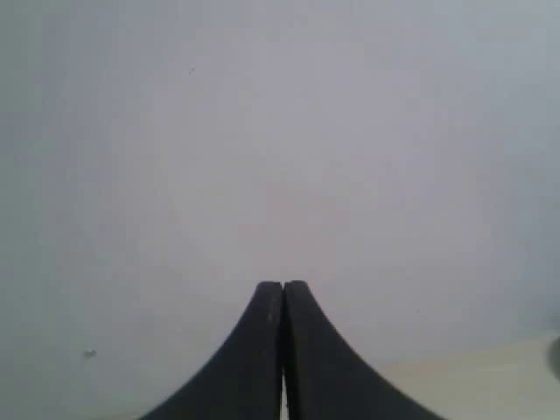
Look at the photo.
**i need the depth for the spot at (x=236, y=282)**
Roughly 25.8in.

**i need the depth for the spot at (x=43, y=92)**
Roughly 23.2in.

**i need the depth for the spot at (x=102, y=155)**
Roughly 24.0in.

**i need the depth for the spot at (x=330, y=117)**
Roughly 22.8in.

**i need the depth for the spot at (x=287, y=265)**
Roughly 25.3in.

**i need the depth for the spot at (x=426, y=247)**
Roughly 24.5in.

